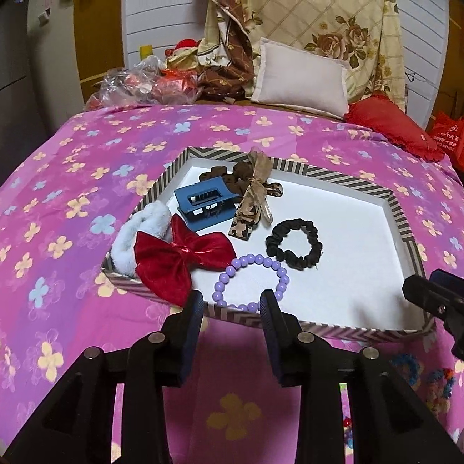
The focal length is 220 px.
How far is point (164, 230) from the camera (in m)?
0.199
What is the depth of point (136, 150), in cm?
38.3
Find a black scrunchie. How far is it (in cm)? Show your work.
Pixel: (273, 242)
Edge pixels: (267, 236), (322, 250)
Span in pixels = √((322 - 267)² + (250 - 236)²) = 57 px
True span ≈ 6.2 cm
Depth = focal length × true span / span in pixels = 220 × 6.2 / 57 = 23.9 cm
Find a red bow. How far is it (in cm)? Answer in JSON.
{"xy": [178, 256], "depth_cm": 17.8}
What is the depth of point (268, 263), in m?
0.216
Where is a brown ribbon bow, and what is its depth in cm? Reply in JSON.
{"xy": [253, 200], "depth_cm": 23.8}
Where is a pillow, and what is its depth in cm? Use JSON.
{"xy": [299, 82], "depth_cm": 67.4}
